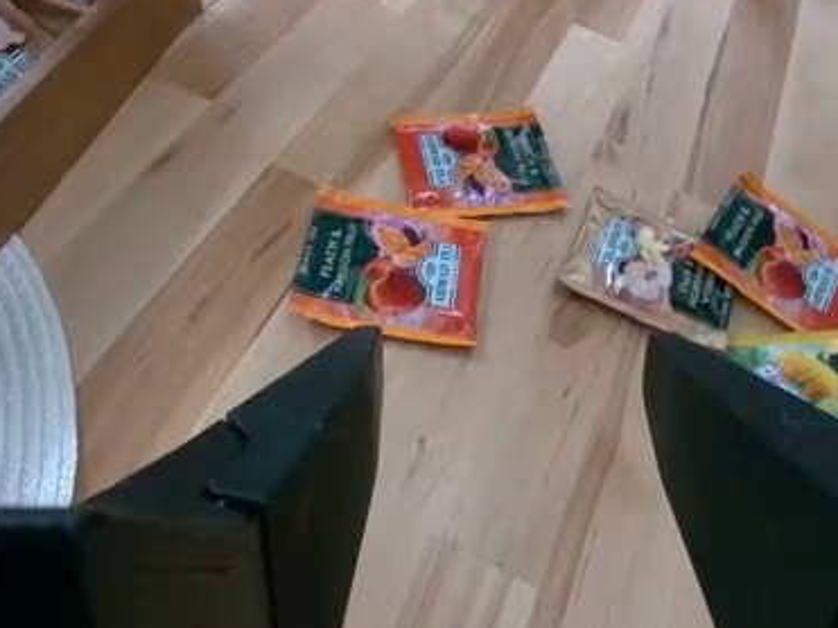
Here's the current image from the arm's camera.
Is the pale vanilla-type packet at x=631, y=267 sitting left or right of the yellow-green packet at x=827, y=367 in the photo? left
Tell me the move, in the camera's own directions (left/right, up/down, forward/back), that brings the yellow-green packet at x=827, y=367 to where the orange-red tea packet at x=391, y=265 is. left by 0.186 m / up by 0.044 m / back by 0.006 m
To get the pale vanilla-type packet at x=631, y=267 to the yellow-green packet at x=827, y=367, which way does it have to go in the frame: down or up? down
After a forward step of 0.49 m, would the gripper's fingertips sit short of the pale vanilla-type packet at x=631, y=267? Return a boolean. false
